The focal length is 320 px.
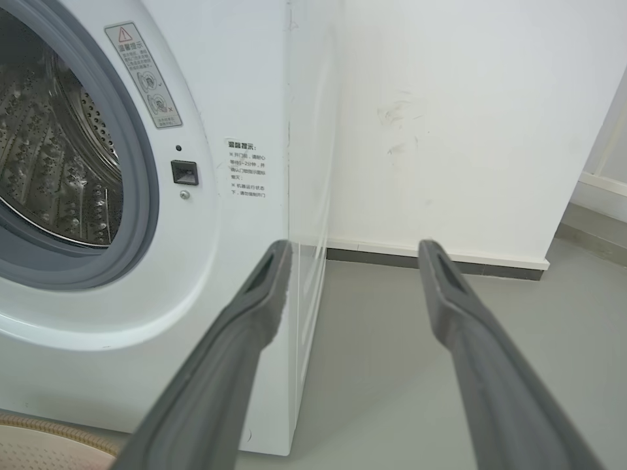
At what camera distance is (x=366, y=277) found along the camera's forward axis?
0.97 m

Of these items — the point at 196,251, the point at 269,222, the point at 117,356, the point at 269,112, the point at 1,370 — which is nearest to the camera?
the point at 269,112

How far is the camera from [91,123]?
72.7 centimetres

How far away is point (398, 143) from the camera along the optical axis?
84.3 cm

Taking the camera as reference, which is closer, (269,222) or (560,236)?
(269,222)

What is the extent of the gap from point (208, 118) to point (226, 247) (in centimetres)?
11.9

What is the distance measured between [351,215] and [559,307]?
0.67 m

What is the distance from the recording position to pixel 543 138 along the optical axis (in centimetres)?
76.4

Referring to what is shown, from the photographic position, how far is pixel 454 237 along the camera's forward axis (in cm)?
93.4

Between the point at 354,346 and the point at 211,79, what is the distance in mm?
647

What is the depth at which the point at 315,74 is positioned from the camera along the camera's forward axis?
35.5 centimetres

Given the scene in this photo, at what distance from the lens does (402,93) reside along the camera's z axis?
2.576 feet

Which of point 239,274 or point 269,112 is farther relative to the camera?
point 239,274

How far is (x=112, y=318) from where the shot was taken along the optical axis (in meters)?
0.43

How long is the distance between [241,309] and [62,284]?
1.415 ft

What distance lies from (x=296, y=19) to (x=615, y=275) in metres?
1.32

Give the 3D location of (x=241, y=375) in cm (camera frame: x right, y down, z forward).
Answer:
(-1.6, 3.1, 7.4)

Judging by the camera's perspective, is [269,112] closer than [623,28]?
Yes

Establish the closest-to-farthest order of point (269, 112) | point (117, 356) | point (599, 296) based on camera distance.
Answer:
point (269, 112), point (117, 356), point (599, 296)

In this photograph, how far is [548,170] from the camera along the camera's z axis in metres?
0.80

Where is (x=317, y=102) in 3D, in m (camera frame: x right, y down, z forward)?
(0.006, -0.165, 0.399)

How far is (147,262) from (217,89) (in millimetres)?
219

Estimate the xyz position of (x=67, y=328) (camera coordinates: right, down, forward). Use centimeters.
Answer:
(-32.2, 12.3, 44.9)
